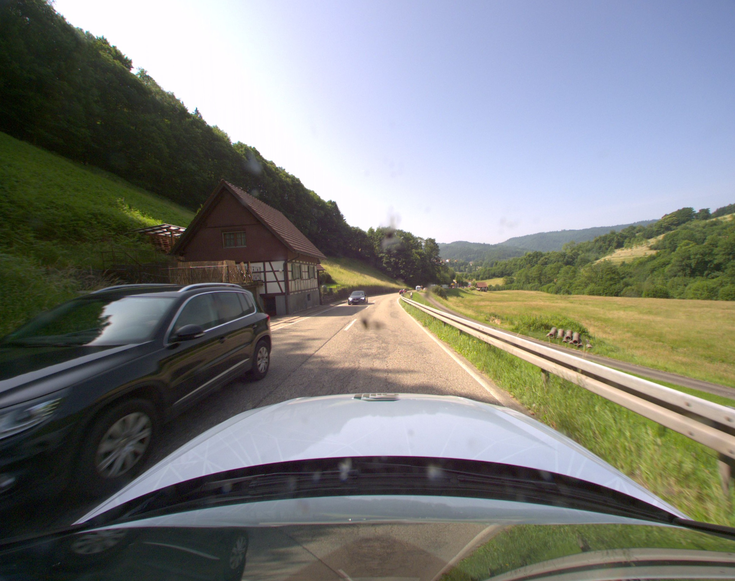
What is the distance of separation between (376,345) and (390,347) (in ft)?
1.34

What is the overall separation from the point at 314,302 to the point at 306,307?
249cm

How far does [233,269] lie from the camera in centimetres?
1456

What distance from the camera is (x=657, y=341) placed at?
4175 centimetres

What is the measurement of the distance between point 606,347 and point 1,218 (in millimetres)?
50002

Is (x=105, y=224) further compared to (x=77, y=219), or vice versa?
(x=105, y=224)

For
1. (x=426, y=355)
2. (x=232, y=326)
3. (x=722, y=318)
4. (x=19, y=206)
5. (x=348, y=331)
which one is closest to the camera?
(x=232, y=326)

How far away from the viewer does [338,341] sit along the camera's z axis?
8.06 m

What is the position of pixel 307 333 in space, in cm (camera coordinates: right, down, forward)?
(-232, 156, 981)

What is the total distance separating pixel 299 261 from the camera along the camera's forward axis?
20201 mm

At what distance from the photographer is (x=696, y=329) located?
4420 centimetres

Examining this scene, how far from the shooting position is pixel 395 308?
2210cm

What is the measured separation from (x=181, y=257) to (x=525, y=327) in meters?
44.3

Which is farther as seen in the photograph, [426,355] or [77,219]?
[77,219]

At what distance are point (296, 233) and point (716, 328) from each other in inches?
2602

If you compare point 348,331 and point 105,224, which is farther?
point 105,224

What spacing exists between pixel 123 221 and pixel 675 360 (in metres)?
55.7

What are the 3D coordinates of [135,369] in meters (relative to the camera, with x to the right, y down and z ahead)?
(-2.17, 0.73, 2.52)

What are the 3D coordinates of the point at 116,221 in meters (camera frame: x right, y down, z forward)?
(-16.91, -4.39, 18.14)

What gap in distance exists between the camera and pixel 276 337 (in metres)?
5.46

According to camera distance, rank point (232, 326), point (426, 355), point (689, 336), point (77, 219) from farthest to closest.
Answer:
point (689, 336) > point (77, 219) > point (426, 355) > point (232, 326)

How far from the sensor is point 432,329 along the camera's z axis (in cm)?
998

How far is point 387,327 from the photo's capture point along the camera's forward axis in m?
11.1
